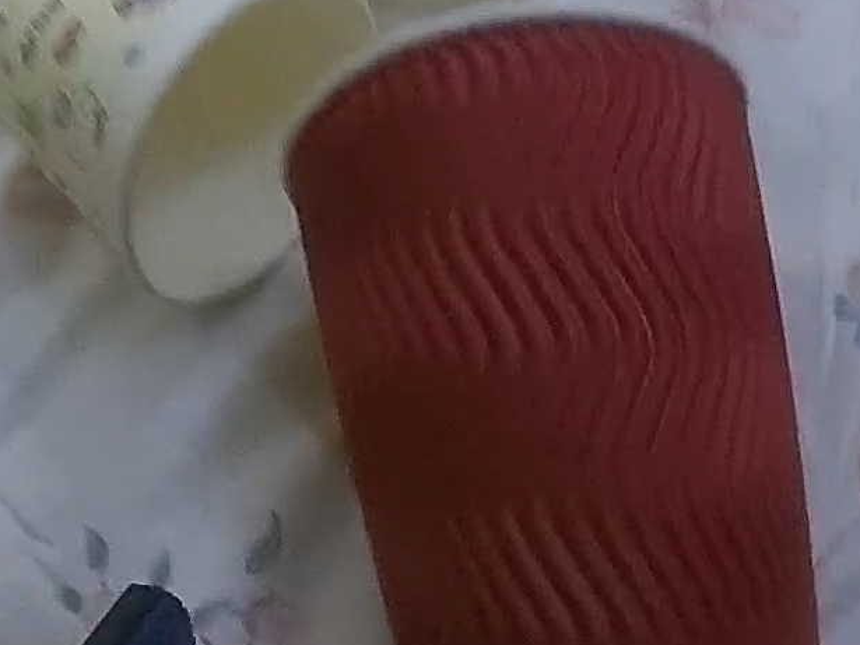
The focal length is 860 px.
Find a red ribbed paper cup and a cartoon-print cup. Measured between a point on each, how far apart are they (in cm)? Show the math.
Red ribbed paper cup: at (530, 204), depth ≈ 11.4 cm
Cartoon-print cup: at (157, 73), depth ≈ 12.5 cm
Offset in the image plane ≈ 6.6 cm
Depth offset = 12.5 - 11.4 = 1.1 cm
Straight-line distance = sqrt(offset in the image plane^2 + depth offset^2) = sqrt(6.6^2 + 1.1^2) = 6.7 cm
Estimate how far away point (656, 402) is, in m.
0.113
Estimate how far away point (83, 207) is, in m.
0.145
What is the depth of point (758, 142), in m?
0.202
